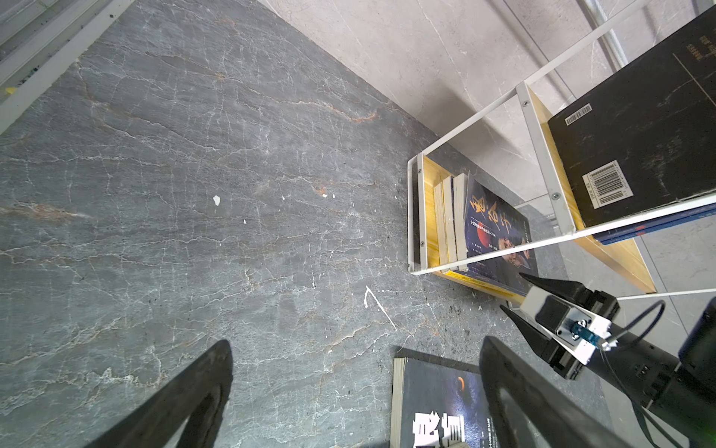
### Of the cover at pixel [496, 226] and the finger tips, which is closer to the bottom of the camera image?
The finger tips are closer to the bottom edge than the cover at pixel [496, 226].

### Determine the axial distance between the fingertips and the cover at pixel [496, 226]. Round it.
I'd say 28 cm.

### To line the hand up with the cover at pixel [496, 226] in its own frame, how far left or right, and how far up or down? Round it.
Go 22 cm right and 11 cm down.

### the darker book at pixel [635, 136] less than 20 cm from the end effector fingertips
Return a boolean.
False

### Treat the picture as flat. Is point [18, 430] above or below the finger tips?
Point [18, 430] appears below the finger tips in the picture.

